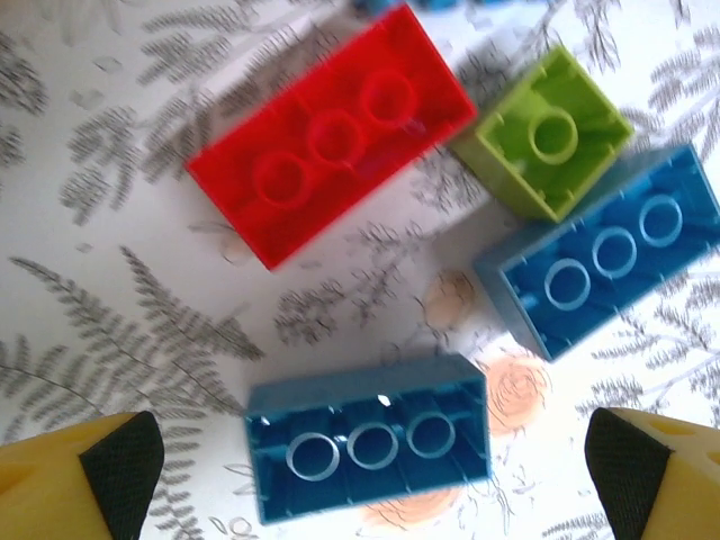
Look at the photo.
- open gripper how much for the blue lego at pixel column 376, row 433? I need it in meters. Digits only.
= 0.035
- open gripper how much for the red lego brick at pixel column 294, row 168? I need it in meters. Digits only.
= 0.030
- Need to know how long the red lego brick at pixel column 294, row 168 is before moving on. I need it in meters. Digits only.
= 0.063
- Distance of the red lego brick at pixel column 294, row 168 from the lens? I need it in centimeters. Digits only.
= 10.5
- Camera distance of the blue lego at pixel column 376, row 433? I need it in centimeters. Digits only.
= 11.9
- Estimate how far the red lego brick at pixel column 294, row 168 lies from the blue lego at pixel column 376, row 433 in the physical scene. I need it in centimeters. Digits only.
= 7.3
